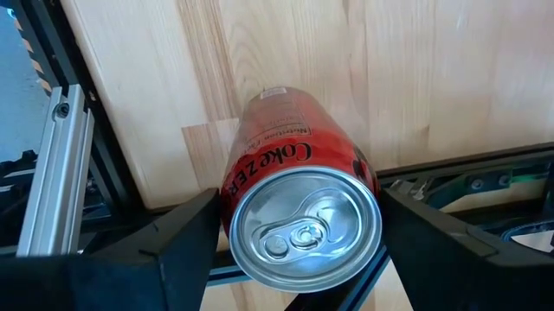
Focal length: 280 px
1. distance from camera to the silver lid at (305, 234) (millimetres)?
100 millimetres.
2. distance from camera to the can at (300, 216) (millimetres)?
98 millimetres.
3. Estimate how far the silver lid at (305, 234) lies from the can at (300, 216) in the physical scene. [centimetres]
0.8 centimetres.
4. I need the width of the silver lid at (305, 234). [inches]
2.1 inches.
